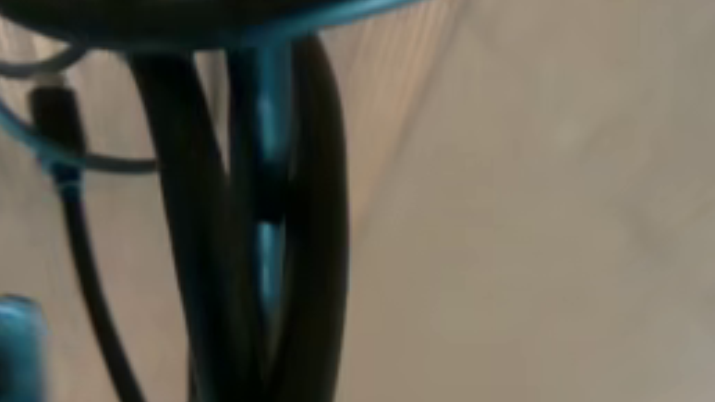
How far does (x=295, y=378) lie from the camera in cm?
7.6

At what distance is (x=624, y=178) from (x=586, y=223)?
0.160 ft

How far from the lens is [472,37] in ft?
1.98

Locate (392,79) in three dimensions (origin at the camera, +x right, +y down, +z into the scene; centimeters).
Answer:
(2.3, -8.5, 62.9)

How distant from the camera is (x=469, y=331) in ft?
2.36

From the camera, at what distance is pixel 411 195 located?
73.5cm

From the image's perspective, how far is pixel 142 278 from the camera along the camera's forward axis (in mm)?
697

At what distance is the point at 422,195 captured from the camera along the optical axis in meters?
0.72

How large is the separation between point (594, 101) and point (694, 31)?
0.272ft

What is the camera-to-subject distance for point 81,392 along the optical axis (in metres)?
0.83

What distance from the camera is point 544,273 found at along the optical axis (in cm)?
61.8

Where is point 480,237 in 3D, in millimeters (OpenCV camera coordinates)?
(87, 25, 669)

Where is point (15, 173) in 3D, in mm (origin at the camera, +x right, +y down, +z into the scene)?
(-201, -16, 512)

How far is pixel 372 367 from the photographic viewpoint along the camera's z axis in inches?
35.25

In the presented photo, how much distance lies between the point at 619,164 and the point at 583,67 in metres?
0.06
